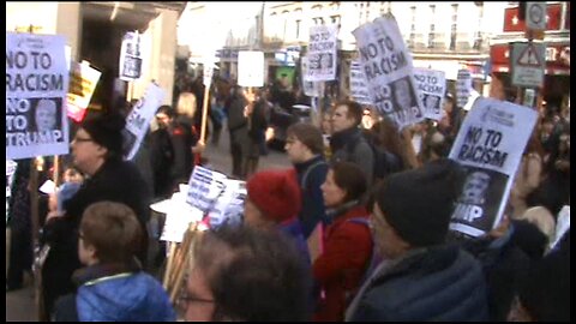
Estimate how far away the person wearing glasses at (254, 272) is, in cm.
204.5
